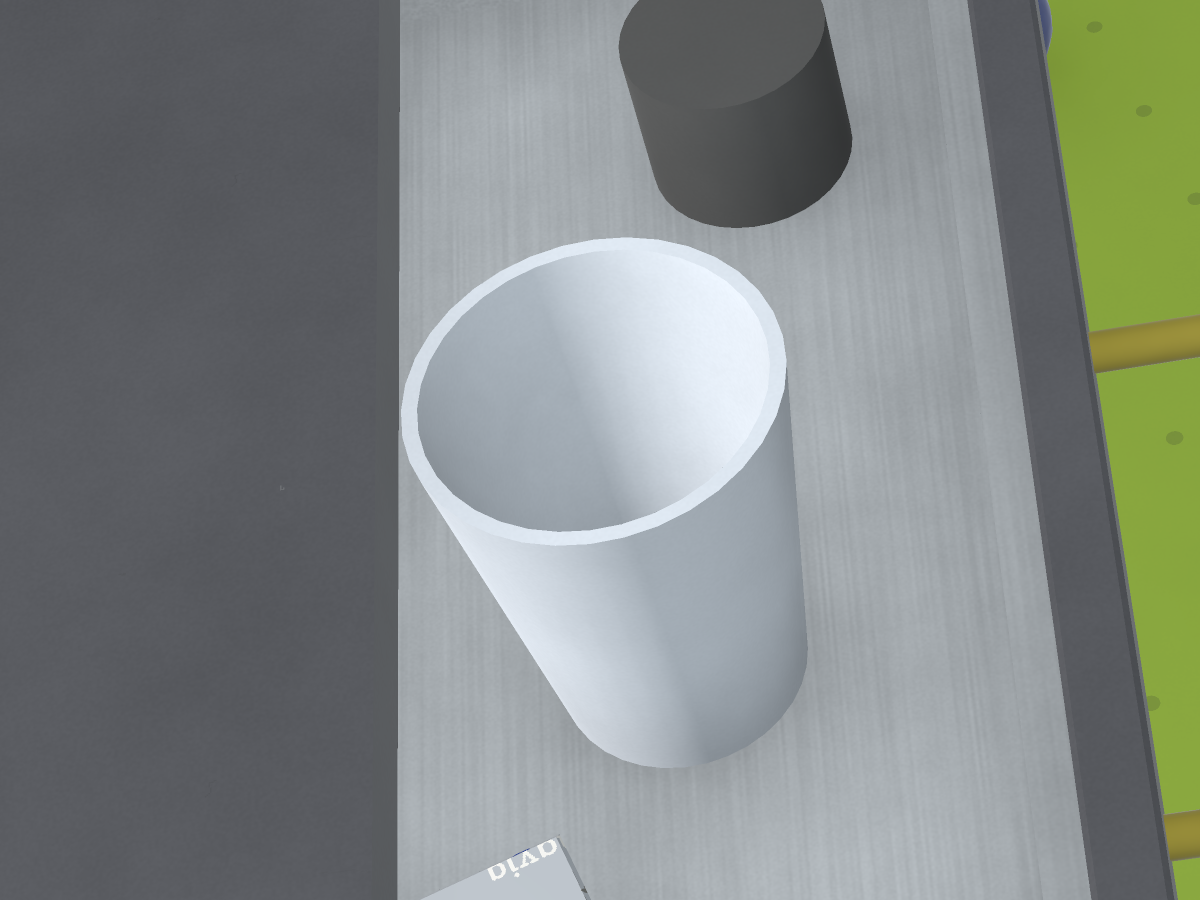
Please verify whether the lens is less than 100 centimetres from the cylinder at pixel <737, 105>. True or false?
true
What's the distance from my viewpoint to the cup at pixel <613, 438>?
about 70.2 centimetres
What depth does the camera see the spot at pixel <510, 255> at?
about 79.4 centimetres
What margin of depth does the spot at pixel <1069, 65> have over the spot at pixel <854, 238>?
about 22.7 centimetres
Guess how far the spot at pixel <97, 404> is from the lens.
about 61.3 centimetres
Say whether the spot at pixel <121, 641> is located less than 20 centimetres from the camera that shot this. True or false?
false
